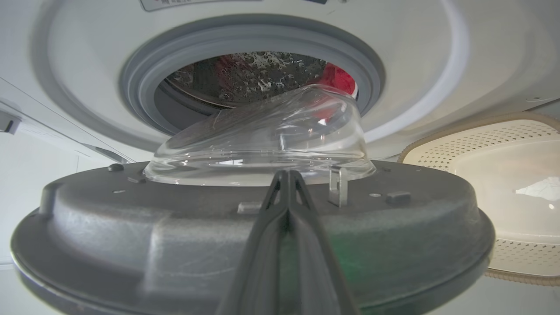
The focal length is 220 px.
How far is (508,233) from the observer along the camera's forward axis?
346mm

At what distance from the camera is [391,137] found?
31.4 centimetres

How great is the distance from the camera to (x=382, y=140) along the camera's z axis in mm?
324

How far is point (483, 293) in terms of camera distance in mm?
375

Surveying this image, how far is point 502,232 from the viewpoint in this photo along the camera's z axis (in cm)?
35.5

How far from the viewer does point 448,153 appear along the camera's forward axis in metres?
0.307
